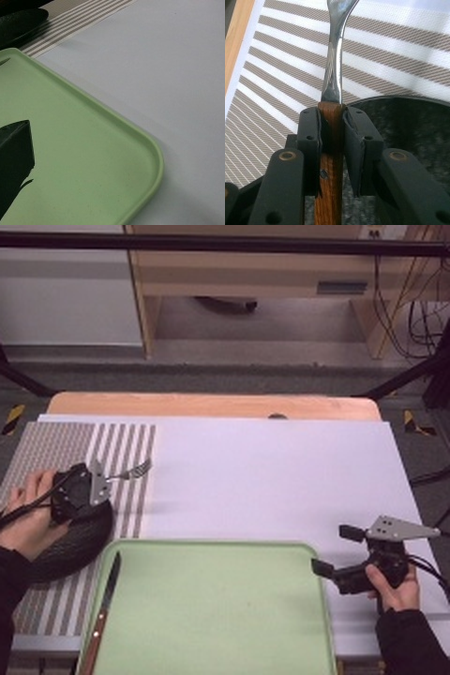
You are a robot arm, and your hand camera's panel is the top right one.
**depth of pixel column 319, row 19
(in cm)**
21.9

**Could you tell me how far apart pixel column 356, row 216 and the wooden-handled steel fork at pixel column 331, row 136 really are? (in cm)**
10.9

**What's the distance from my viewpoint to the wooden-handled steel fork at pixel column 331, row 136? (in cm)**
9.5

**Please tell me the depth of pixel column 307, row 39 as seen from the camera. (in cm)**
22.5

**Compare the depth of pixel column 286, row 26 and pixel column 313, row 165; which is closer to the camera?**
pixel column 313, row 165

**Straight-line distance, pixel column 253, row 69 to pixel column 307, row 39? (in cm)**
10.1

